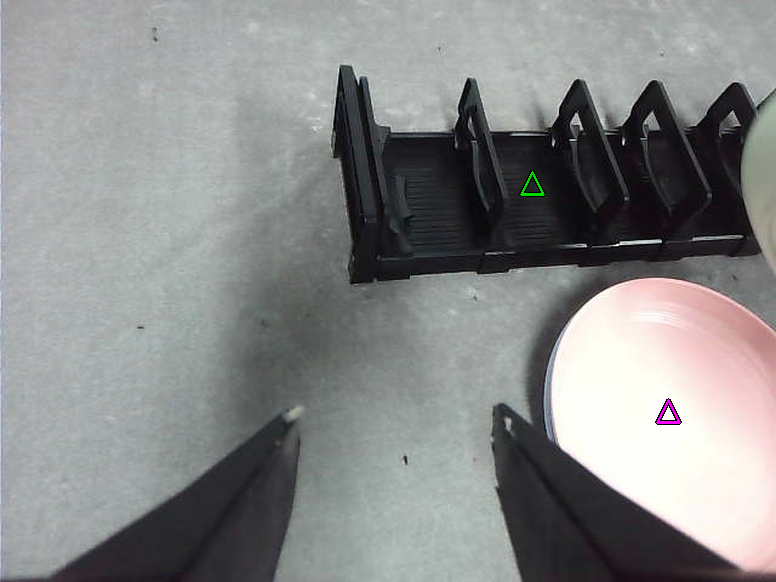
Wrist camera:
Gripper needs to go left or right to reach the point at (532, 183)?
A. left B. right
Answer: B
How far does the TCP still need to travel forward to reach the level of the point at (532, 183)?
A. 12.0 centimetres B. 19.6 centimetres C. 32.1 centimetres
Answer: C
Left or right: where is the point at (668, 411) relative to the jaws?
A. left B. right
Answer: B
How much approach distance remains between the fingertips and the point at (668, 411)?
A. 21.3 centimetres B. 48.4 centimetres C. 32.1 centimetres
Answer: A
